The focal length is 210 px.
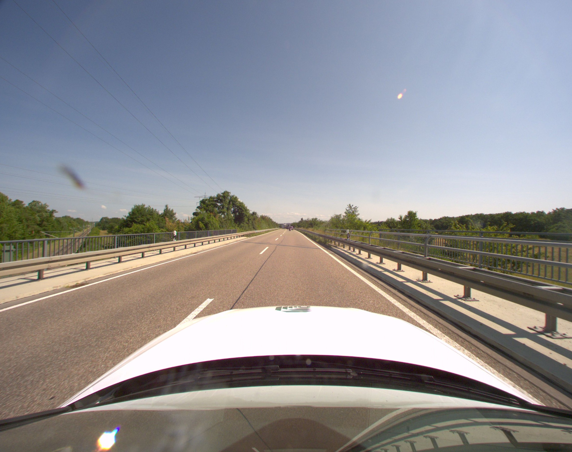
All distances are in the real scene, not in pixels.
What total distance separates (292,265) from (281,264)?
0.50 metres

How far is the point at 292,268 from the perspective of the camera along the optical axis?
783cm

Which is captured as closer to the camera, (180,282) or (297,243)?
(180,282)

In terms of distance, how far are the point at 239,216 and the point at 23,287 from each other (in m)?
40.2

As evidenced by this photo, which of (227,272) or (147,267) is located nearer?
(227,272)

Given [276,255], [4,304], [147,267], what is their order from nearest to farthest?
[4,304], [147,267], [276,255]

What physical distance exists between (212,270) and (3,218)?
79.5 metres

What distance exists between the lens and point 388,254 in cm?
687

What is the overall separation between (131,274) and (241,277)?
3.86 meters

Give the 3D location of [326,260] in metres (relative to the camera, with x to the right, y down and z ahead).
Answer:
(1.58, 1.56, 9.37)

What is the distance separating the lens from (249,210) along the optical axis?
1907 inches

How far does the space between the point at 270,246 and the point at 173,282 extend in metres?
10.6

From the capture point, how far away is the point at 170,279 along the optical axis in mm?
6311

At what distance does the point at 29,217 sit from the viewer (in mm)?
64132

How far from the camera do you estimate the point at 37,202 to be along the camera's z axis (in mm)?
75763

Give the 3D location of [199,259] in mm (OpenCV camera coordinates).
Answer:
(-4289, 1640, 10116)

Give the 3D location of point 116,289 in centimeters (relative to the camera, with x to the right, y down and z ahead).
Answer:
(-427, 158, 527)

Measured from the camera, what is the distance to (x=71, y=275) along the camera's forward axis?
6.52 metres

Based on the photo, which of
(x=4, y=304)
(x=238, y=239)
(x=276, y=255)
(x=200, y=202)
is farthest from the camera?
(x=200, y=202)

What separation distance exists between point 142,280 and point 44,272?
3.32m

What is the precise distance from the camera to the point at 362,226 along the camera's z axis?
3050 centimetres

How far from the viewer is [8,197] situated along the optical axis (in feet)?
178
